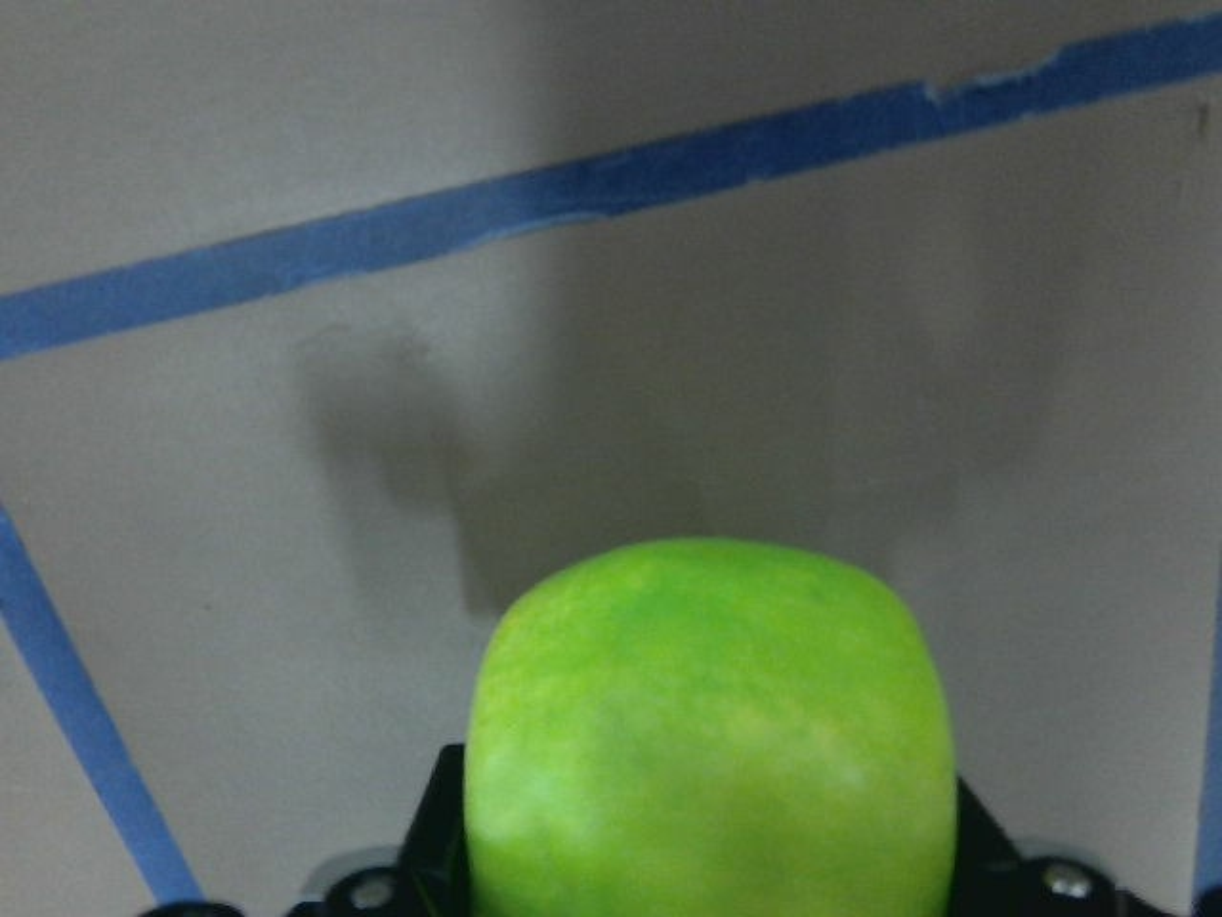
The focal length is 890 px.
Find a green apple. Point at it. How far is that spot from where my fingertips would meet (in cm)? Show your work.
Where the fingertips would meet: at (684, 779), depth ≈ 16.0 cm
Green apple: at (711, 734), depth ≈ 10.9 cm
Ahead = object depth - fingertip depth = 10.9 - 16.0 = -5.1 cm
Right of the fingertips ≈ -0.1 cm
Down from the fingertips ≈ -2.4 cm
Total distance = √(ahead² + right² + down²) = √((-5.1)² + (-0.1)² + (-2.4)²) = 5.6 cm
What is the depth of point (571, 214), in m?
0.157
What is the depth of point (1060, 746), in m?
0.213
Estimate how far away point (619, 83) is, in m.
0.150
